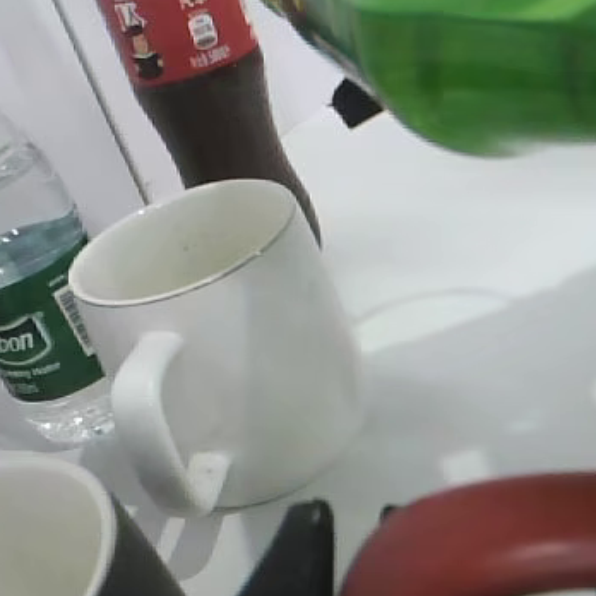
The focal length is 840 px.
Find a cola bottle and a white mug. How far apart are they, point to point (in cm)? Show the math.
Cola bottle: pixel (206, 86), depth ≈ 35.9 cm
White mug: pixel (223, 343), depth ≈ 25.7 cm
Difference across the image ≈ 11.1 cm
Depth difference = 35.9 - 25.7 = 10.2 cm
Distance = √(difference across the image² + depth difference²) = √(11.1² + 10.2²) = 15.1 cm
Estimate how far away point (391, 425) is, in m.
0.30
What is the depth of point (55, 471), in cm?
18.9
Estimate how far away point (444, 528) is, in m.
0.08
